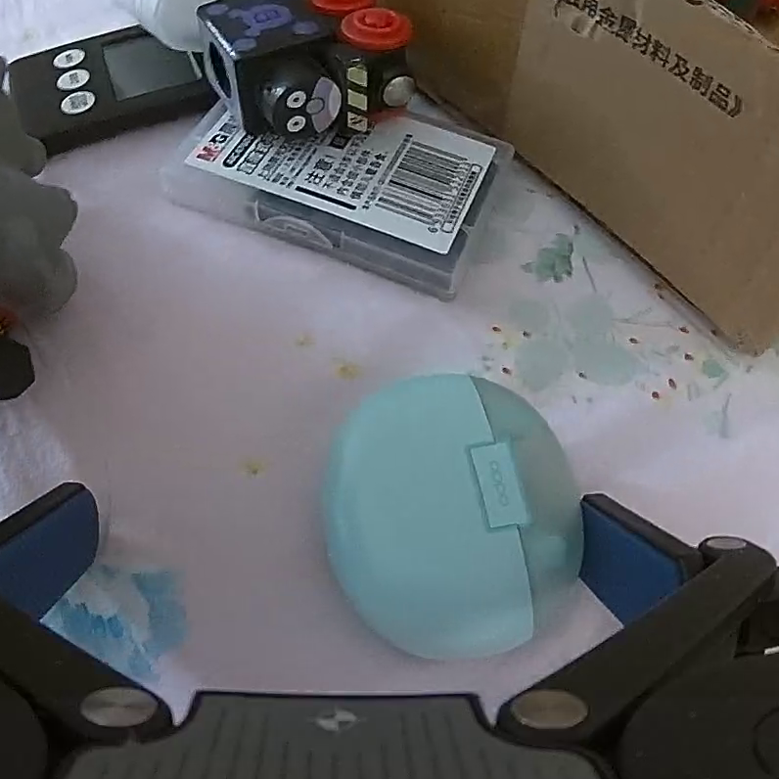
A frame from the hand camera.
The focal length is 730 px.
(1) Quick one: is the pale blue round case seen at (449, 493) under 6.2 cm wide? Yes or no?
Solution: Yes.
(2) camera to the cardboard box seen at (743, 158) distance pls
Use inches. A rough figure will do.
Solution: About 5 in.
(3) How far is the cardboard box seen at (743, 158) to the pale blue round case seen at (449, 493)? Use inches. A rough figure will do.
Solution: About 4 in.
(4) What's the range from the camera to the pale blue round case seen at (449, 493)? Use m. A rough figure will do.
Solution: About 0.12 m.
